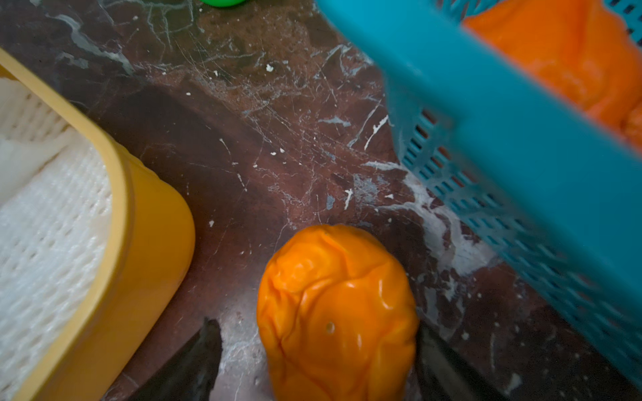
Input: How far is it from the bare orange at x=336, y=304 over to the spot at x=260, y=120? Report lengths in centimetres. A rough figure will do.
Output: 13 centimetres
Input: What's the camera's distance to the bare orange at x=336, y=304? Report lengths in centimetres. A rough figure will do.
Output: 8 centimetres
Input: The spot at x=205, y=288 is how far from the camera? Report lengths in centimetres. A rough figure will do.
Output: 14 centimetres
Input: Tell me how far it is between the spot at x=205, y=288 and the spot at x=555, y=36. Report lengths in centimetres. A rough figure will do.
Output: 18 centimetres
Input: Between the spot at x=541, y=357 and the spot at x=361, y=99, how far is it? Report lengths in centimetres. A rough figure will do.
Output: 17 centimetres
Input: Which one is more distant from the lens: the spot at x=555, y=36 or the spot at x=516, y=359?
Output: The spot at x=516, y=359
